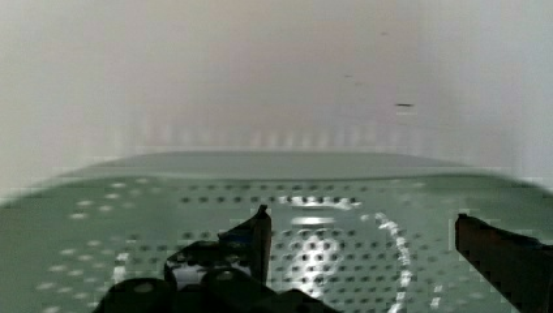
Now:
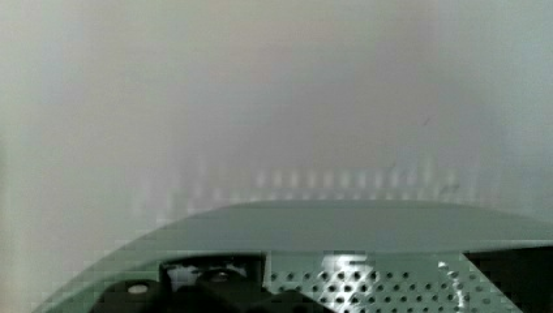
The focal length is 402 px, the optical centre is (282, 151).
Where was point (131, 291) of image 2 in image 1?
on the gripper
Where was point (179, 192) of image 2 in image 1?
hidden
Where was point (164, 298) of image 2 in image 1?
on the gripper
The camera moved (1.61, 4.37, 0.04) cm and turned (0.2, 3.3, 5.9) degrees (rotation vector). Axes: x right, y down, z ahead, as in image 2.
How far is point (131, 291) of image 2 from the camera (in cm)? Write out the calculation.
In image 1: it moves with the camera, so can't triangulate
Estimated depth ≈ 9.3 cm
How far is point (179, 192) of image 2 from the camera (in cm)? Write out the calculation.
In image 1: hidden, so can't triangulate
Estimated depth ≈ 18.8 cm
